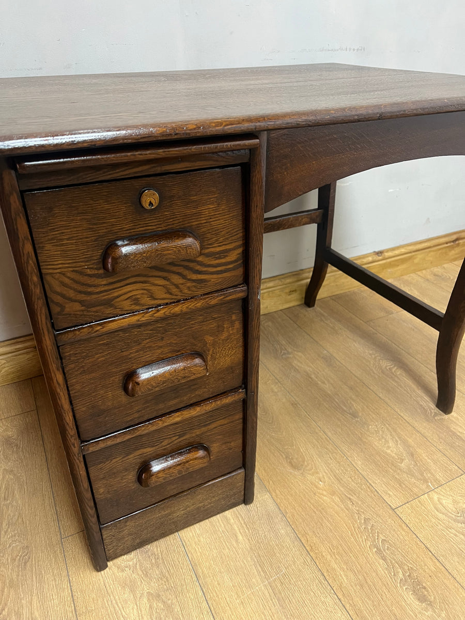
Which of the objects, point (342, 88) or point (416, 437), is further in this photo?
point (416, 437)

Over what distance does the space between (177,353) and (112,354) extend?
10 cm

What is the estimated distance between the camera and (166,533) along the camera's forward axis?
2.85ft

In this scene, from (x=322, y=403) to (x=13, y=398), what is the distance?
2.67 feet

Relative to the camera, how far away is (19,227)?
50cm

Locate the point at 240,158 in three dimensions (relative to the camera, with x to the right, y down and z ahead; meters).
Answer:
(0.01, -0.19, 0.58)

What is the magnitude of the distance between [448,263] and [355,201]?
0.62 m

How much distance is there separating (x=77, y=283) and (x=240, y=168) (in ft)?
0.84

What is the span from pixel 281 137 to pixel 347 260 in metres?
0.76

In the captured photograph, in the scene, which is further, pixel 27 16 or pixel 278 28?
pixel 278 28

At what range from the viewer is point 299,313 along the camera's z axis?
1.54 m

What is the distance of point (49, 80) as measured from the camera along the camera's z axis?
0.88 metres

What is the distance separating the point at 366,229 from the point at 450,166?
1.32ft

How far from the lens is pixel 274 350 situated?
1.37 m

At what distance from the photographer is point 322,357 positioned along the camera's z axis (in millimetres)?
1340

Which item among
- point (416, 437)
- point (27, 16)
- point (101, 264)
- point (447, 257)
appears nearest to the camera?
point (101, 264)

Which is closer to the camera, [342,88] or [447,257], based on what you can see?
[342,88]

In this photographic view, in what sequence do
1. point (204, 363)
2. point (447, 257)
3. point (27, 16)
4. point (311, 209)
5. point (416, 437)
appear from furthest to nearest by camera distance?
point (447, 257), point (311, 209), point (416, 437), point (27, 16), point (204, 363)

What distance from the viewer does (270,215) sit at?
1344 mm

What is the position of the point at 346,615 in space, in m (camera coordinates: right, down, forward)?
(0.19, 0.50, 0.75)

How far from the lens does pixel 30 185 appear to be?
49 cm

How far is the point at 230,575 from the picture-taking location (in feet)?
2.66

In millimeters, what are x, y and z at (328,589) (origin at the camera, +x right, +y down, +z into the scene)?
(167, 483, 787)
